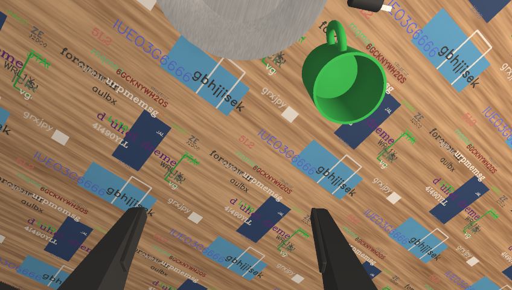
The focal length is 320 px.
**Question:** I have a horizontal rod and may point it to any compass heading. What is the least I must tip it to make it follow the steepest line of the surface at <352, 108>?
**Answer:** 89°

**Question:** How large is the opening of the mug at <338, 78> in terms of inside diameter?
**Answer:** 3.1 in

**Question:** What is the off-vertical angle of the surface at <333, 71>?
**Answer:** 90°

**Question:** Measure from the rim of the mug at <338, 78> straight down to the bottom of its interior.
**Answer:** 3.4 in

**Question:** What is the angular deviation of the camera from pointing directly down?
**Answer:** 26°

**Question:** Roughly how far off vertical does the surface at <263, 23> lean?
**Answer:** 71°

